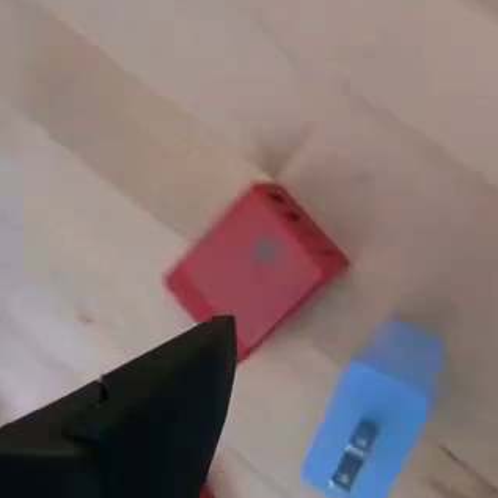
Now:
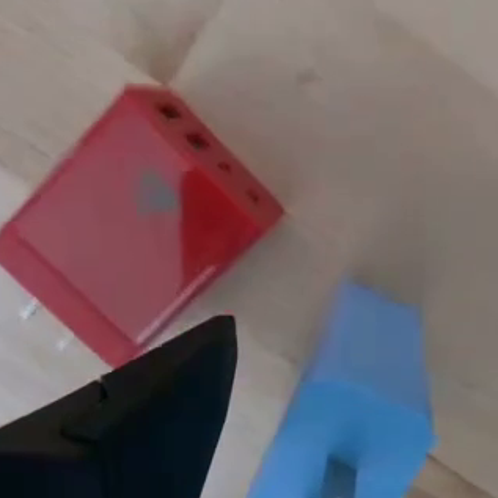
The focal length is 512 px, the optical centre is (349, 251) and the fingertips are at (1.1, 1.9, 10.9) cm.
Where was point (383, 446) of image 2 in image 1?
[397, 417]
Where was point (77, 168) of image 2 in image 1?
[220, 234]
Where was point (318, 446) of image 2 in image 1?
[354, 415]
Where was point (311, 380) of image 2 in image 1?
[351, 371]
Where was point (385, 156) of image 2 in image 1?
[420, 228]
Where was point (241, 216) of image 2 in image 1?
[317, 266]
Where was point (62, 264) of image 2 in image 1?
[208, 294]
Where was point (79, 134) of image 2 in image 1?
[221, 212]
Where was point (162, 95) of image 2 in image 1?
[273, 187]
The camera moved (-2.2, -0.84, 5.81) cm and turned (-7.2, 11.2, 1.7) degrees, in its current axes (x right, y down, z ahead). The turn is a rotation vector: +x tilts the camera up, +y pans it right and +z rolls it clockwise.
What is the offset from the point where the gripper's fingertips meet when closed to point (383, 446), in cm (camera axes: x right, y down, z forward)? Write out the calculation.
In image 1: (397, 417)
Lens distortion: small
Corrected for the turn = (397, 417) rotated by (7.2, -11.2, -1.7) degrees = (300, 348)
Disparity in y = 348 − 446 = -98 px
Pixels from centre = 348 − 251 = 97 px
Depth = (focal length × move down − pixels from centre × move ahead) ÷ disparity = (512 × (-0.84) − 97 × 5.81) ÷ (-98) = (-430.08 − 563.57) ÷ (-98) = -993.65 ÷ (-98) = 10.1 cm
Right of the camera = (x − centre x) × depth ÷ focal length = (383 − 349) × 10.1 ÷ 512 = 0.7 cm
Down from the camera = (y − centre y) × depth ÷ focal length = (446 − 251) × 10.1 ÷ 512 = 3.8 cm
Offset = (right, down, depth) − fingertips = (0.7, 3.8, 10.1) − (1.1, 1.9, 10.9) = (-0.4, 1.9, -0.8) cm
If I closed now, would that point be between the fingertips? maybe
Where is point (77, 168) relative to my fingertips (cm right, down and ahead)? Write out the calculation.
In image 1: (220, 234)
Lens distortion: small
Corrected for the turn = (220, 234) rotated by (7.2, -11.2, -1.7) degrees = (103, 171)
Disparity in x = 103 − 77 = 26 px
Pixels from centre = 103 − 349 = -246 px
Depth = (focal length × move right − pixels from centre × move ahead) ÷ disparity = (512 × (-2.2) − (-246) × 5.81) ÷ 26 = (-1126.4 − (-1429.26)) ÷ 26 = 302.86 ÷ 26 = 11.6 cm
Right of the camera = (x − centre x) × depth ÷ focal length = (77 − 349) × 11.6 ÷ 512 = -6.2 cm
Down from the camera = (y − centre y) × depth ÷ focal length = (168 − 251) × 11.6 ÷ 512 = -1.9 cm
Offset = (right, down, depth) − fingertips = (-6.2, -1.9, 11.6) − (1.1, 1.9, 10.9) = (-7.3, -3.8, 0.7) cm
If I closed now, would that point be between the fingertips? no
